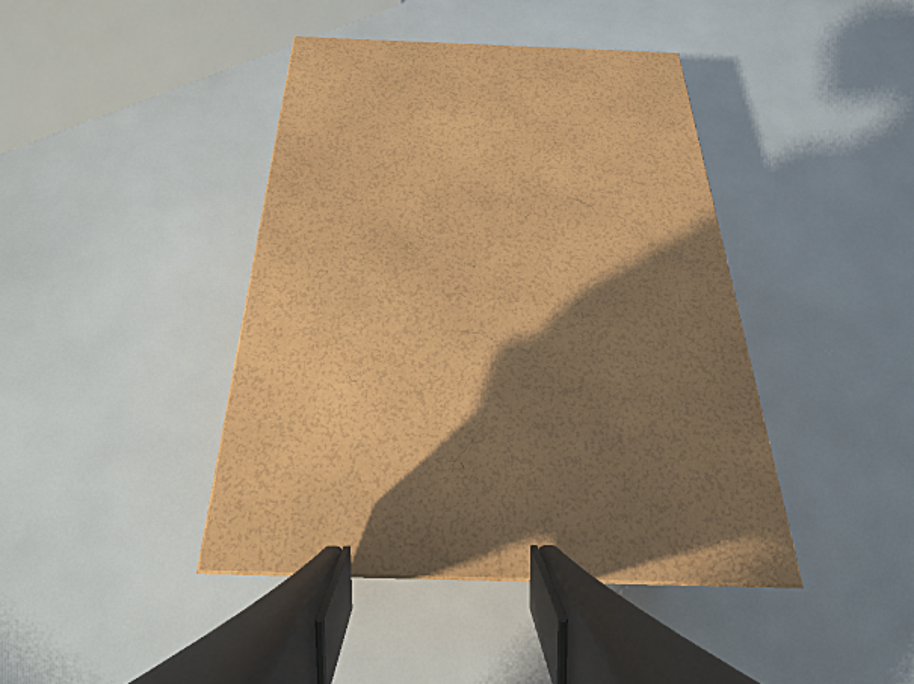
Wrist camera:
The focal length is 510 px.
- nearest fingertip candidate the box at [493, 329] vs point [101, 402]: The box.
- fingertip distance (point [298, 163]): 12 cm.
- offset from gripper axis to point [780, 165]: 17 cm to the right, 12 cm up.
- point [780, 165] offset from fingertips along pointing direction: 16 cm.
